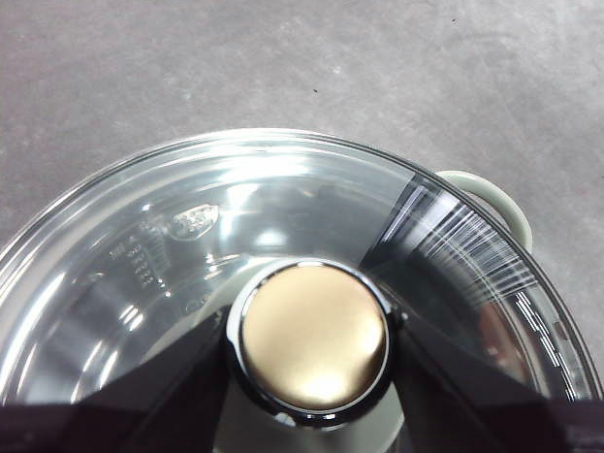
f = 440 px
Is the spot at pixel (x=232, y=126) more remote from the camera than the lid at pixel (x=177, y=238)? Return JSON. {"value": true}
Which is further off, the spot at pixel (x=356, y=52) or the spot at pixel (x=345, y=181)? Return JSON. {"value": "spot at pixel (x=356, y=52)"}
The spot at pixel (x=152, y=176) and the spot at pixel (x=44, y=77): which is further from the camera? Return JSON. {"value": "spot at pixel (x=44, y=77)"}
need distance the lid at pixel (x=177, y=238) to the spot at pixel (x=227, y=73)
[millimeters] Return JSON. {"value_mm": 282}
Depth to the spot at pixel (x=227, y=73), please. [millimeters] Return JSON. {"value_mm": 439}
